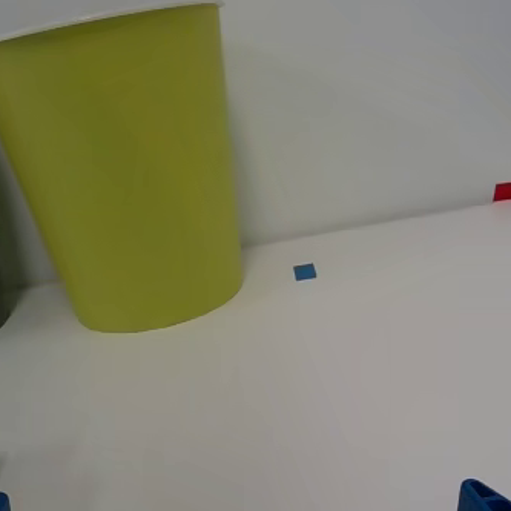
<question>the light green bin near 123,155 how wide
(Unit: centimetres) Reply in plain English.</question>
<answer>Width-wise, the light green bin near 123,155 comes in at 17 centimetres.</answer>
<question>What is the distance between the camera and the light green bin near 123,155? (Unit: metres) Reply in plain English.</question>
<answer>The distance between the lens and the light green bin near 123,155 is 0.43 metres.</answer>
